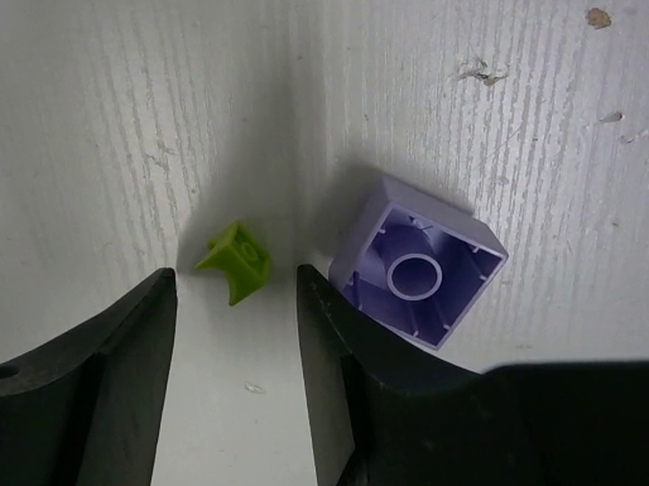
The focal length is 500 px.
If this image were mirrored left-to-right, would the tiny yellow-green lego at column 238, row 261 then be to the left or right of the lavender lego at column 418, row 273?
right
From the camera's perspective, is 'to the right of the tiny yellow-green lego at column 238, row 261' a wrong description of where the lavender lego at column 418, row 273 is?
no
